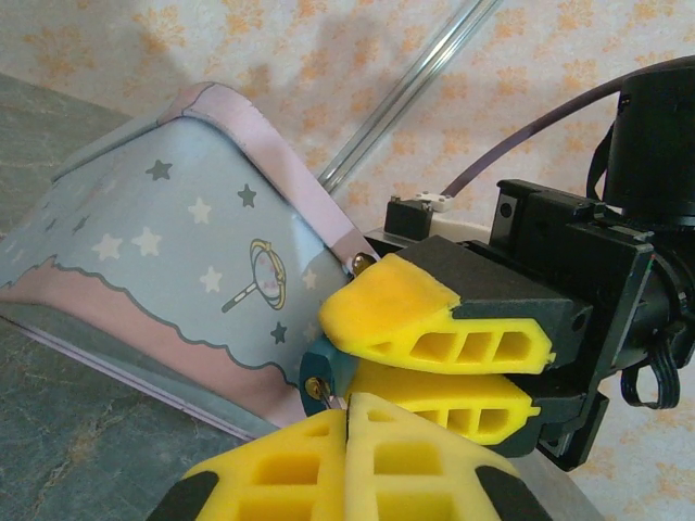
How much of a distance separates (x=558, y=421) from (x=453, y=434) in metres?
0.087

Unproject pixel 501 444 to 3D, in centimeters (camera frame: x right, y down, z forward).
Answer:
(5.2, 6.0, 13.8)

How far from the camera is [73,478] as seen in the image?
187mm

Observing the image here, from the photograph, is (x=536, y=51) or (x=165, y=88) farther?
(x=536, y=51)

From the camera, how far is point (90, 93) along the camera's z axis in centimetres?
43.5

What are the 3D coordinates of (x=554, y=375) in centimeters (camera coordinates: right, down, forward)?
(7.2, 3.8, 14.3)

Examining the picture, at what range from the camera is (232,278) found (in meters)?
0.121

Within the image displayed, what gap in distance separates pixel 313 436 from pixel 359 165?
0.766 meters

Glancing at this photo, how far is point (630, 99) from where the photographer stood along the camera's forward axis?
0.186 metres

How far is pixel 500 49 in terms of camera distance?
2.241 ft

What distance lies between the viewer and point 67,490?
0.600 feet

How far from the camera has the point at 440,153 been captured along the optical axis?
73.4 cm

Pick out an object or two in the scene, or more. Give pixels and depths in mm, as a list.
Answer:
- padlock (317, 365): 121 mm
- tilted pastel tin (163, 261): 108 mm
- silvery key (329, 399): 121 mm

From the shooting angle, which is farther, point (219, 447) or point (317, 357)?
point (219, 447)

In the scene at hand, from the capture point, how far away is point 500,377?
0.136 meters

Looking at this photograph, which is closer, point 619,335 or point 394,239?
point 619,335

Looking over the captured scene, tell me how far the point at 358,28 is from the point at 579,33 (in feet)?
1.084

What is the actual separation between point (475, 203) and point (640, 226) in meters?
0.536
